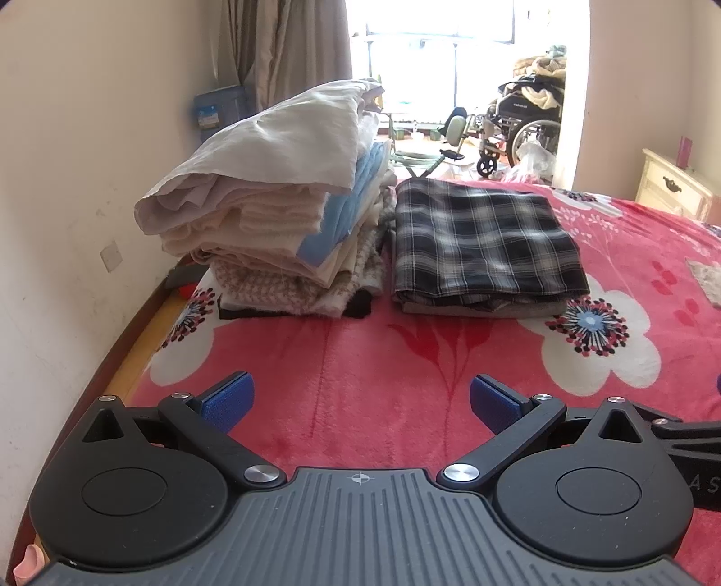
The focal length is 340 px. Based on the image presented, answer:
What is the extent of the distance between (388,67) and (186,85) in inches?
79.89

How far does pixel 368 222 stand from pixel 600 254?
428 millimetres

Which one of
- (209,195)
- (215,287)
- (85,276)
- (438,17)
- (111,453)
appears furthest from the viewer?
(438,17)

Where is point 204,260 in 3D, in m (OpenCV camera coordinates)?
(-0.187, -0.043, 0.372)

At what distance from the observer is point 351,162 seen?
27.6 centimetres

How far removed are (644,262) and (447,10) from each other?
2.968 m

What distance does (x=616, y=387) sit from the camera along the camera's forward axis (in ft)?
0.952

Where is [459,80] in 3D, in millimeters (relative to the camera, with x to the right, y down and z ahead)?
(872, -1946, 2511)

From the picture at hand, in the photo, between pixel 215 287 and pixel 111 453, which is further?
pixel 215 287

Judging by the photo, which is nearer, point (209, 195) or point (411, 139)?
point (209, 195)

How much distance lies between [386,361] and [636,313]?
0.384 m

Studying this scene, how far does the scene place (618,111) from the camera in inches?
44.57

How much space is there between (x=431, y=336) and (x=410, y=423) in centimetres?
11.7

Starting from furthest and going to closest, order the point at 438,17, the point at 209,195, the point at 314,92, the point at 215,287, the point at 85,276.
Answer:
the point at 438,17
the point at 85,276
the point at 215,287
the point at 314,92
the point at 209,195

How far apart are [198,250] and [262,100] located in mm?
1270

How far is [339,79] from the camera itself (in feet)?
4.200

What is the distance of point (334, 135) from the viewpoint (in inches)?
11.15

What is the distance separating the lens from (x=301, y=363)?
0.351 metres

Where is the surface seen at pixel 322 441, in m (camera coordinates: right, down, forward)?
(-0.035, 0.127, 0.279)

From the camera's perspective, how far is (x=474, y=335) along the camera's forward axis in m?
0.375

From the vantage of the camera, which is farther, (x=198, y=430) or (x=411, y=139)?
(x=411, y=139)

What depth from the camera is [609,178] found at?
135.1 cm

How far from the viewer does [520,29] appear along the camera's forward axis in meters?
2.056
